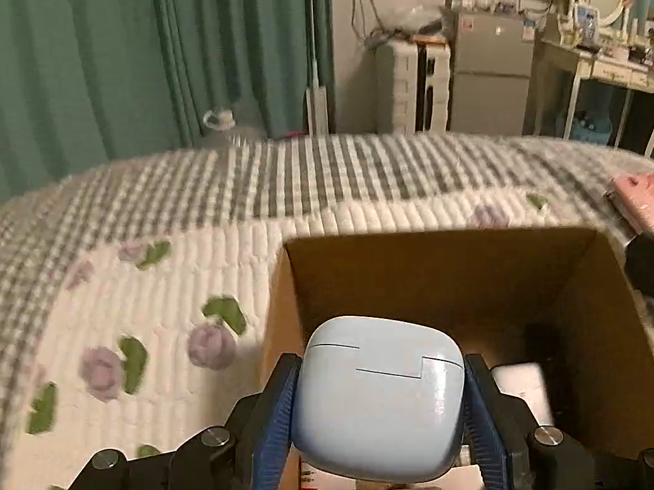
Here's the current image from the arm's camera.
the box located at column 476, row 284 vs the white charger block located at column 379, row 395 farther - The box
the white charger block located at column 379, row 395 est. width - 0.04 m
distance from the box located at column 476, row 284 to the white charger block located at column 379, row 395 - 0.20 m
